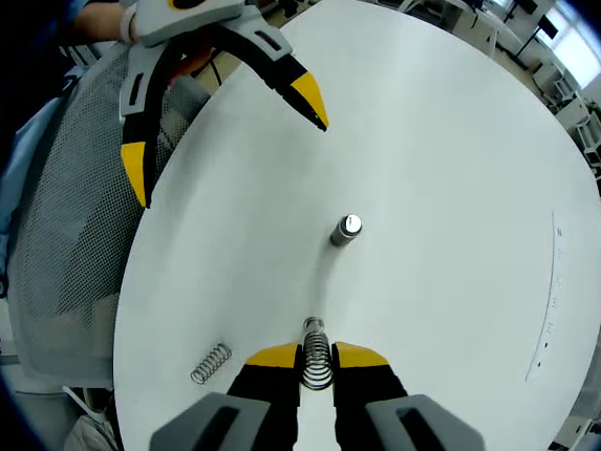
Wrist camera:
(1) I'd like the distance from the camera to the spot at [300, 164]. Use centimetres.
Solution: Approximately 22 centimetres.
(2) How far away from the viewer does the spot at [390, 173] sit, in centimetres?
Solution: Approximately 21 centimetres.
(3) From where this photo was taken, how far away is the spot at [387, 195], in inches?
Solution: Approximately 8 inches.
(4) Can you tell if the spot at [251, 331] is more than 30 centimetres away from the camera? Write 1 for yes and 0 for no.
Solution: 0
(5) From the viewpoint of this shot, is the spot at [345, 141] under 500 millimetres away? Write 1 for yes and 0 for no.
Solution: 1
